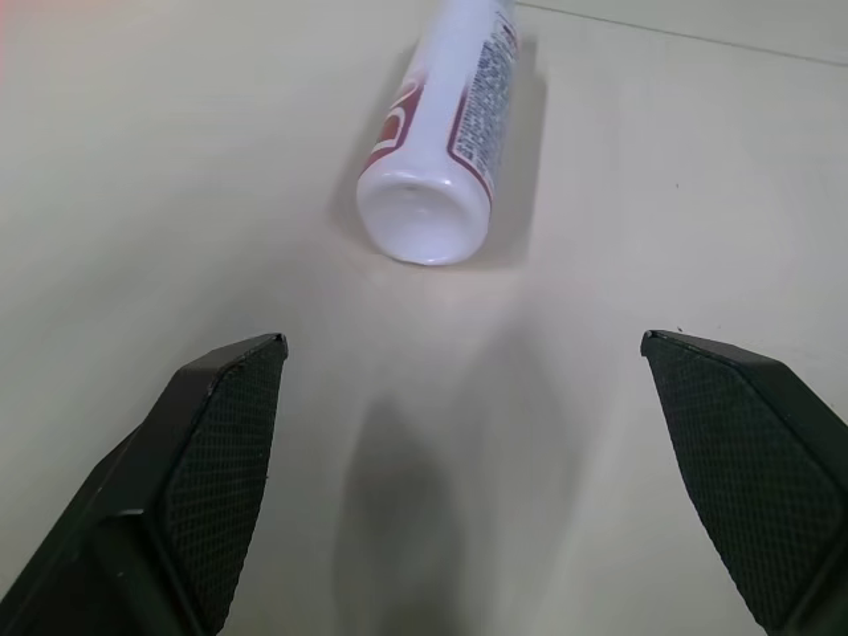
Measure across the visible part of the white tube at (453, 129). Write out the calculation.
Physical size ~ 3.9 cm
Endpoints: (385, 118), (503, 138)
Apparent size = sqrt((503 - 385)**2 + (138 - 118)**2) = 120 px
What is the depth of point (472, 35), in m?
0.186
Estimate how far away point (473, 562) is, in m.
0.118
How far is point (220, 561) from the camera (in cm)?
6.8
